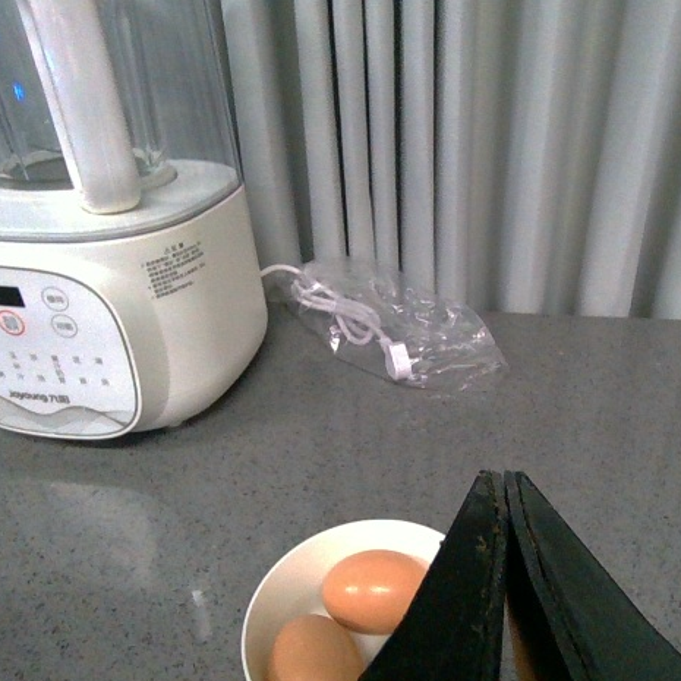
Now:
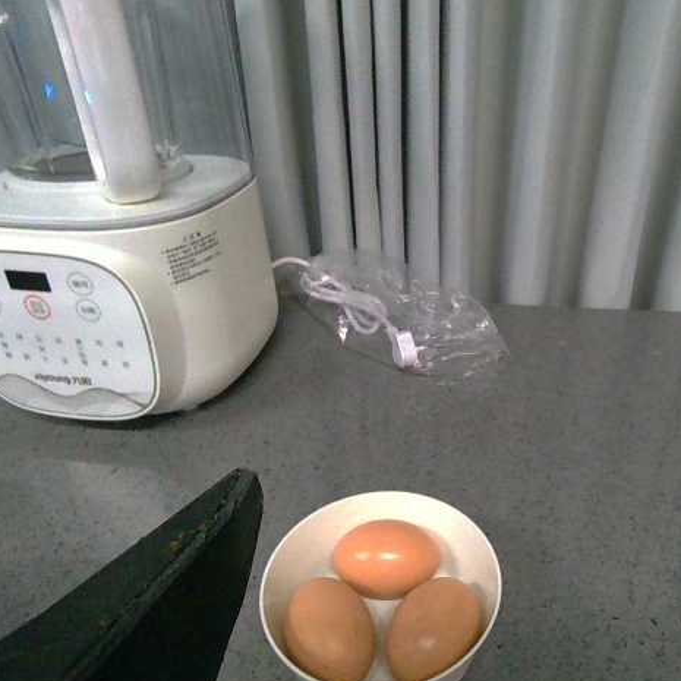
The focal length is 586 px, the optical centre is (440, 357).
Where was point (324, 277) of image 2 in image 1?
[315, 285]
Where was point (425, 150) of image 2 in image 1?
[419, 154]
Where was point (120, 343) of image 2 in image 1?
[99, 360]
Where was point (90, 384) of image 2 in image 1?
[67, 402]
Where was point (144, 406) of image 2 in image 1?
[125, 425]
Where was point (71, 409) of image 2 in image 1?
[48, 427]
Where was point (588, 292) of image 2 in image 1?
[587, 299]
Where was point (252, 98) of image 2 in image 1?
[240, 101]
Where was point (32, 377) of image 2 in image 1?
[7, 394]
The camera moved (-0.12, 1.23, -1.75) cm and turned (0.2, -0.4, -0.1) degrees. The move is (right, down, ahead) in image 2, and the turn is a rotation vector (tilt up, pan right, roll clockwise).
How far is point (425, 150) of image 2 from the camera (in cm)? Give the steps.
Same point in image 1: (419, 154)
Lens distortion: small
Corrected for the turn = (419, 154) rotated by (-0.2, 0.4, 0.1) degrees = (423, 156)
Parallax in y = 156 - 150 = 6 px, too small to triangulate
Depth ~ 56.6 cm
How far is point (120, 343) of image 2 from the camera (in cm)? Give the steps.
Same point in image 1: (99, 360)
Lens distortion: small
Corrected for the turn = (99, 360) rotated by (-0.2, 0.4, 0.1) degrees = (104, 361)
Parallax in y = 361 - 343 = 18 px
Pixels from centre = 361 - 357 = 4 px
Depth = (focal length * move down - pixels from centre * move ahead) / parallax = (586 * 1.23 - 4 * (-1.75)) / 18 = (720.78 - (-7)) / 18 = 727.78 / 18 = 40.4 cm
